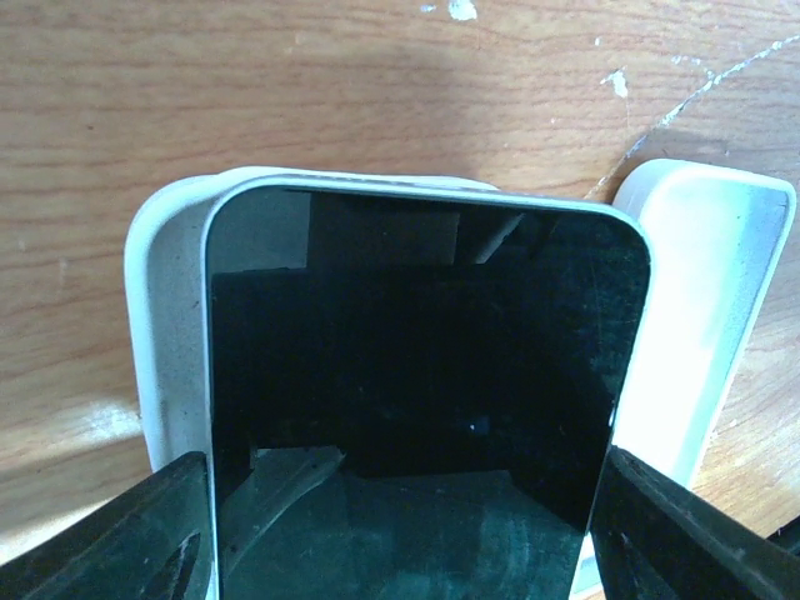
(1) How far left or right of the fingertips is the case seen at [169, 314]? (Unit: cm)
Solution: Left 4.1 cm.
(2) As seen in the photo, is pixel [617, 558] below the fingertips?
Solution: Yes.
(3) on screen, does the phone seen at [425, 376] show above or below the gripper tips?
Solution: Above.
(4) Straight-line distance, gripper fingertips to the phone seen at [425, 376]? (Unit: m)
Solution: 0.025 m.
